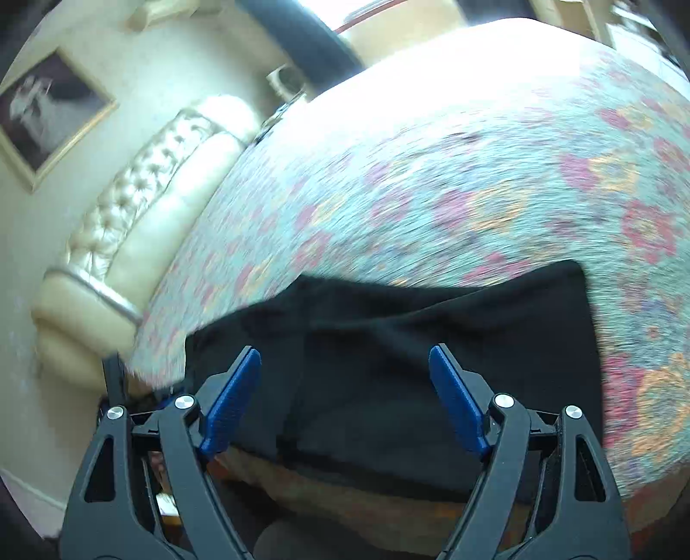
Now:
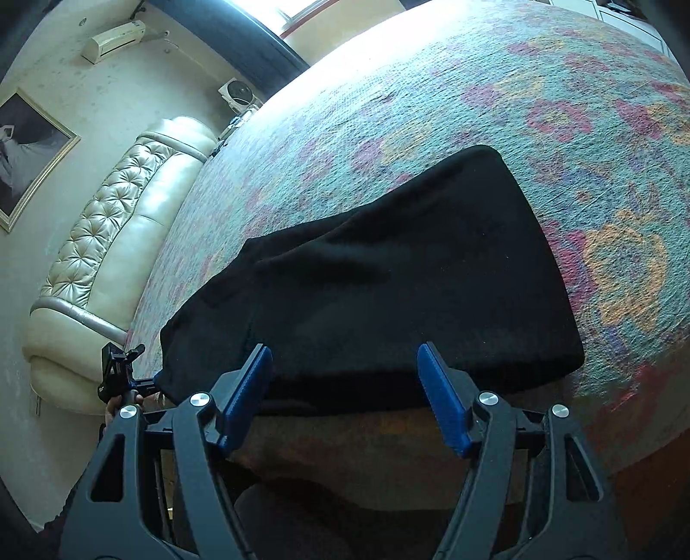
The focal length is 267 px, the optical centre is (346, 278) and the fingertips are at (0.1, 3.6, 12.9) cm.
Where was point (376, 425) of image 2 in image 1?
[431, 512]
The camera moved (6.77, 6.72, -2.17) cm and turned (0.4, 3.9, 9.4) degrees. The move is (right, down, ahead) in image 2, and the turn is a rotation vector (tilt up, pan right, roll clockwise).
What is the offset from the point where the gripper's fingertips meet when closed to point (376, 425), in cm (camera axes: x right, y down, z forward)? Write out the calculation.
In image 1: (431, 512)
Lens distortion: too large to triangulate
Depth ≈ 16.8 cm
Right of the camera ≈ 2.1 cm
Down from the camera ≈ 10.5 cm
Offset = (right, down, depth) - fingertips = (2.1, 10.5, 16.8) - (0.1, 3.6, 12.9) = (2.0, 6.9, 3.9) cm
Between the fingers? no
